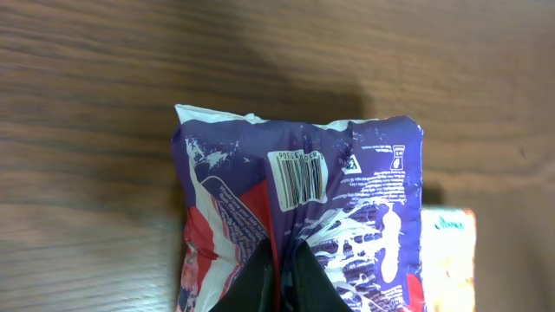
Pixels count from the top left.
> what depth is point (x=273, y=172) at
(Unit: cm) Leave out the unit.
8.8
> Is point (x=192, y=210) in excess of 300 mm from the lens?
No.
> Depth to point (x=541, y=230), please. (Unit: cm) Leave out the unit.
27.5
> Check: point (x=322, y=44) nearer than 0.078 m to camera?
No.
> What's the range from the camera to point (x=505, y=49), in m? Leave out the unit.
0.270
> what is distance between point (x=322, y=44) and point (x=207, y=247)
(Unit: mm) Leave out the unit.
148
